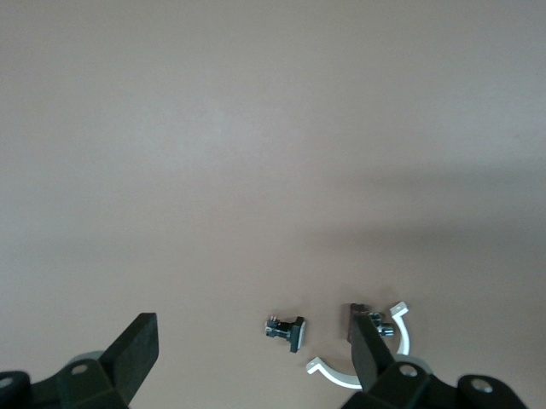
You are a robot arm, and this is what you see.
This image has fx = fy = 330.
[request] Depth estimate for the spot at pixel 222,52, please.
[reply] It's about 20.3in away.
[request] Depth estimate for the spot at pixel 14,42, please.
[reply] It's about 21.7in away.
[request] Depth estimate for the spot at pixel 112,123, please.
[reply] It's about 21.8in away.
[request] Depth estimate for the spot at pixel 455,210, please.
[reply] It's about 20.1in away.
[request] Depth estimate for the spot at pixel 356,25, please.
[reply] It's about 19.2in away.
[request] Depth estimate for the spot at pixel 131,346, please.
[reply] It's about 4.8in away.
